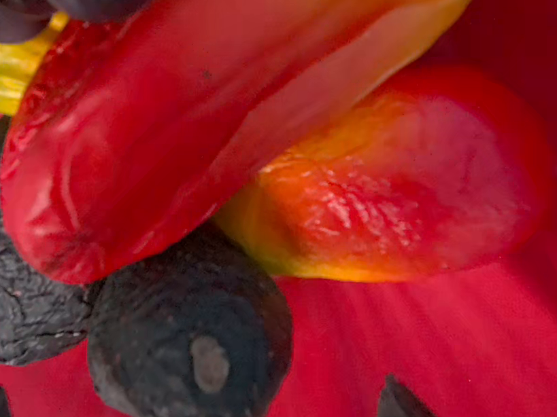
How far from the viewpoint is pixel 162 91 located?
0.068 m

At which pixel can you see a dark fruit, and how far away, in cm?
(181, 316), 9.0 cm

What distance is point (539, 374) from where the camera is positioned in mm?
124

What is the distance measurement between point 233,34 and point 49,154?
0.035m

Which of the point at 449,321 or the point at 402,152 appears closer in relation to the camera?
the point at 402,152

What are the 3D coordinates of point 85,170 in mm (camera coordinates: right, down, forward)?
(-32, -6, 71)

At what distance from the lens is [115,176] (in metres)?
0.073

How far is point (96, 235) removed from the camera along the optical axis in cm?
7.9

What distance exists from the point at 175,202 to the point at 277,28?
34mm

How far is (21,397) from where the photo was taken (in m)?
0.155

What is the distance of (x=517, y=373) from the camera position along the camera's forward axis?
0.418ft

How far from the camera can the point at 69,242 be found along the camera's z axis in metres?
0.079

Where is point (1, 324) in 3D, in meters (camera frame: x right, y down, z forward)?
(-0.079, 0.031, 0.122)

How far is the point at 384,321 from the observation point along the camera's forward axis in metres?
0.151

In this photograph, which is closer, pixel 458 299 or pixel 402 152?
pixel 402 152

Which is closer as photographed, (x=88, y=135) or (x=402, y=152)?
(x=88, y=135)
